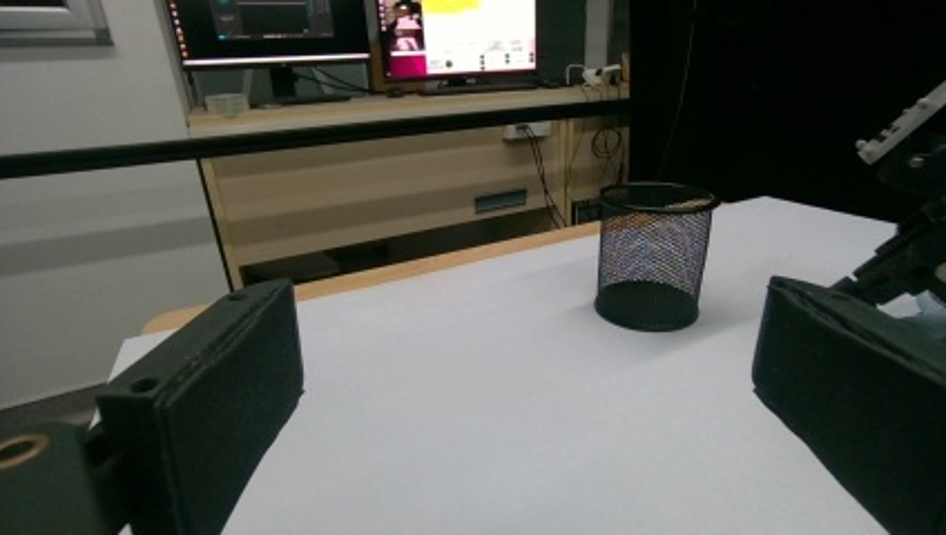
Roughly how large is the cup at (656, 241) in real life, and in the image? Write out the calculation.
Physical size ≈ 12.3 cm
Edge pixels: (653, 331), (659, 184)
Size in the image = √((659 - 653)² + (331 - 184)²) = 147 px
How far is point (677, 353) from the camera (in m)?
0.343
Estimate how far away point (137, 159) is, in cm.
94.0
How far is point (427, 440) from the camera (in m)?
0.272
